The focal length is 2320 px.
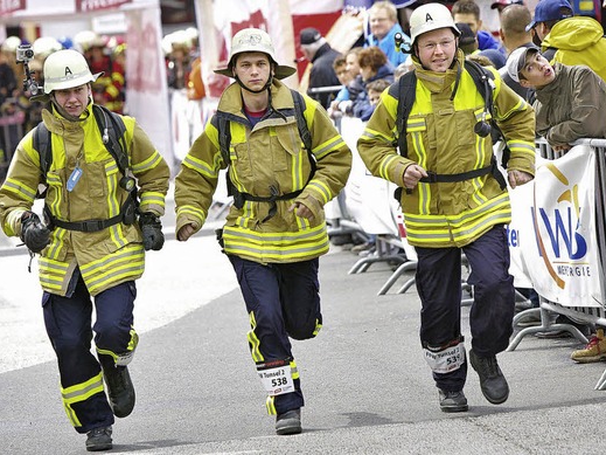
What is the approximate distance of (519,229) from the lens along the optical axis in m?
14.5

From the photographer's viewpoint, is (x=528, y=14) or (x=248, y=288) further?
(x=528, y=14)

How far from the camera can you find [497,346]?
11.3 meters

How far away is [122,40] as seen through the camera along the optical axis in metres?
55.4

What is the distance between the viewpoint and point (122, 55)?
1907 inches

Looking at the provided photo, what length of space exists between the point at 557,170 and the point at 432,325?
2169mm

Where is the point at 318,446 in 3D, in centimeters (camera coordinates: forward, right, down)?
(1035, 7, 98)

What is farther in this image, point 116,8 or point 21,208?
point 116,8

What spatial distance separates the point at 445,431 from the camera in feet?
34.4

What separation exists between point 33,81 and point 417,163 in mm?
1926

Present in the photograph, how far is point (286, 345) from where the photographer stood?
37.1 ft

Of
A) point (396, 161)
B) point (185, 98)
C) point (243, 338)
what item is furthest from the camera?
point (185, 98)

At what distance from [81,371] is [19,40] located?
41.6 m

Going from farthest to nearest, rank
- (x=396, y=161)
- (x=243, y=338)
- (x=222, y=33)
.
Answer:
(x=222, y=33)
(x=243, y=338)
(x=396, y=161)

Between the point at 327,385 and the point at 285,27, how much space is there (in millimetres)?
13347

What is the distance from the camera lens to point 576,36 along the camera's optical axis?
1511 centimetres

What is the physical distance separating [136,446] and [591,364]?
3064mm

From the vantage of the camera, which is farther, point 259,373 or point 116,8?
point 116,8

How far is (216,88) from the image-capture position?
3121 centimetres

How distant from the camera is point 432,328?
11503mm

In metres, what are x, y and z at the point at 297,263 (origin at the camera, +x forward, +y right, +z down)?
(11.52, -0.03, 0.18)

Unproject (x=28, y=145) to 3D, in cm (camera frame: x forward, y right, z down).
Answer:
(1142, -135, -40)

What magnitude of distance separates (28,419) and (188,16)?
51.2m
